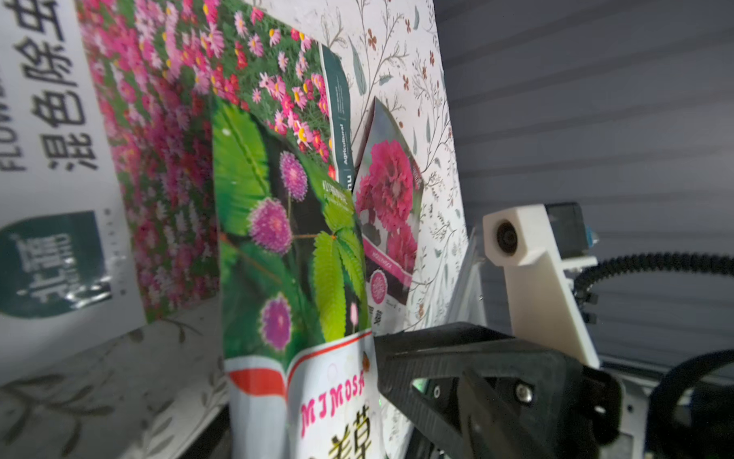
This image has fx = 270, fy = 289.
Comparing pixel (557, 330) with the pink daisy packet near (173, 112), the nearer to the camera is the pink daisy packet near (173, 112).
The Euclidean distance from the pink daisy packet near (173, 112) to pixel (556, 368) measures 18.3 cm.
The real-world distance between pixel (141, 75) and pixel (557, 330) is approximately 20.8 cm.
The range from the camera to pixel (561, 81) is 36.5 cm.
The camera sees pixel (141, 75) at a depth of 8.6 cm.
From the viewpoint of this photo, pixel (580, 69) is 35.1 cm away.
